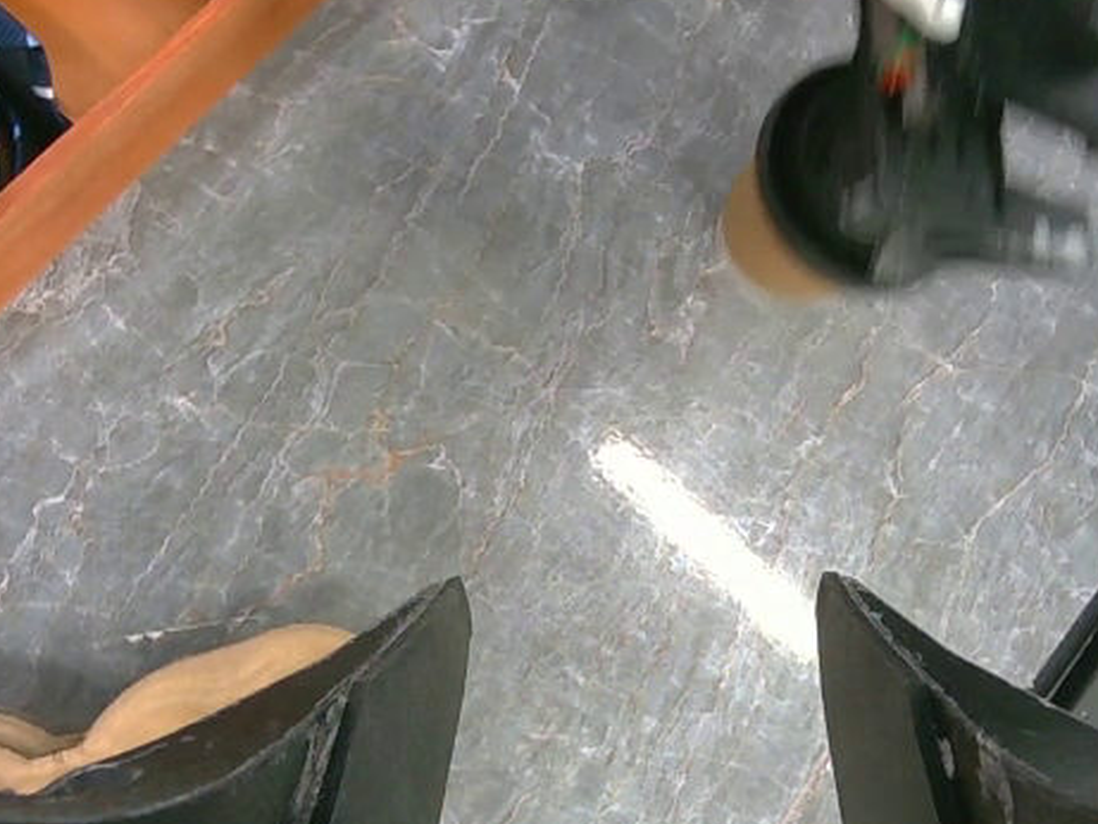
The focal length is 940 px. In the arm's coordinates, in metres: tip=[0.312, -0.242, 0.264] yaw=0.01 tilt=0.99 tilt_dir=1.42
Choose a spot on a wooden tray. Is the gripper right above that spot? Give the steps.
Wooden tray: at (151, 13)
Where the gripper would land: (505, 582)
Gap right in the image ≈ -0.144 m
Gap up in the image ≈ 0.225 m
Image right, in the arm's axes = (cos(yaw), sin(yaw)) = (cos(0.01), sin(0.01)) = (1.000, 0.010)
Image up, in the arm's axes = (-sin(yaw), cos(yaw)) = (-0.010, 1.000)
Move = gap right × image right + gap up × image up = -0.144 × (1.000, 0.010) + 0.225 × (-0.010, 1.000) = (-0.146, 0.224) m
Goal = tip + move = (0.312, -0.242) + (-0.146, 0.224) = (0.166, -0.018) m
Length of the move = √((-0.146)² + 0.224²) = 0.267 m
Lined up (within 0.02 m)? 0.267 ≥ 0.02, so no
